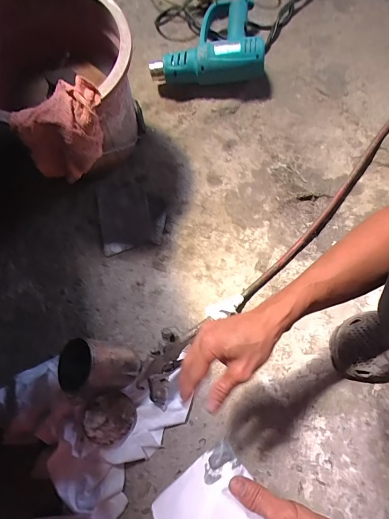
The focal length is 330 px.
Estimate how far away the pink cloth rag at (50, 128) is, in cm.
51.9
